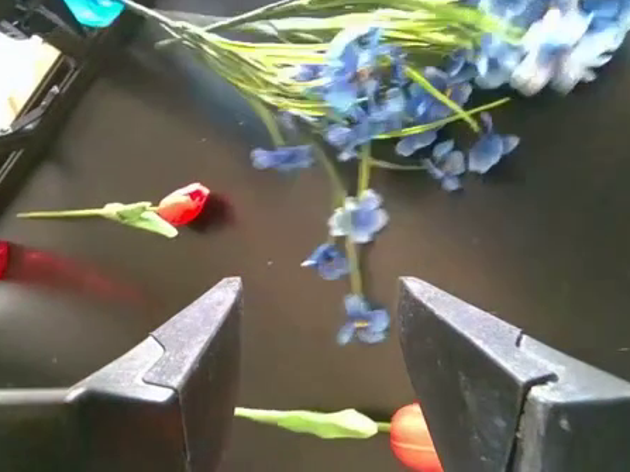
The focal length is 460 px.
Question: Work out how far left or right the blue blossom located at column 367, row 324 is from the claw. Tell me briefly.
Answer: Around 40 millimeters to the right.

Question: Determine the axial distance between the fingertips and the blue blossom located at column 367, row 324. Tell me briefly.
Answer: Looks like 153 millimeters.

